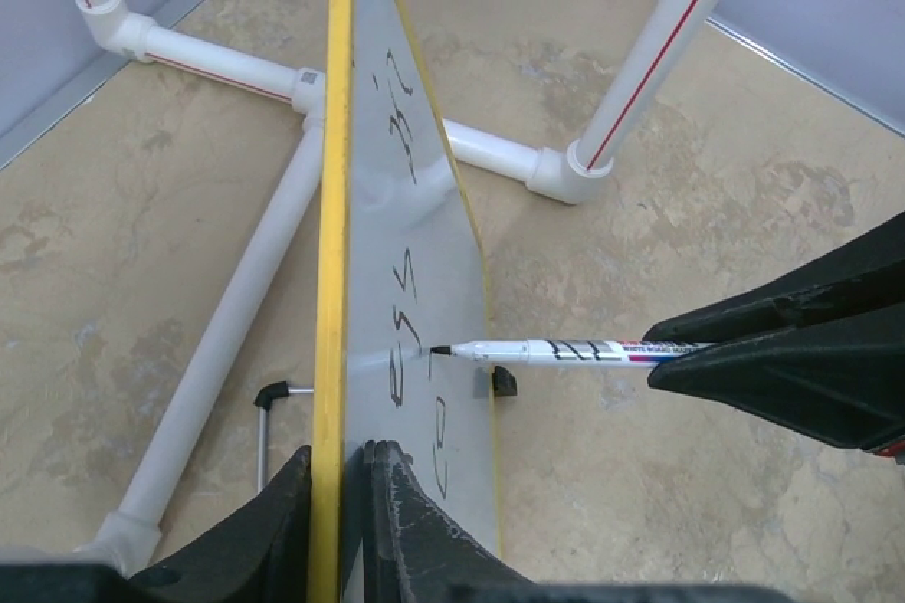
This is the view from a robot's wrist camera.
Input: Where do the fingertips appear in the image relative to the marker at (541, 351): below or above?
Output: Below.
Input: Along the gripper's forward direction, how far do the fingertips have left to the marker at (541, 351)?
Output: 0.074 metres.
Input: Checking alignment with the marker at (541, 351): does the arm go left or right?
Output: Right.
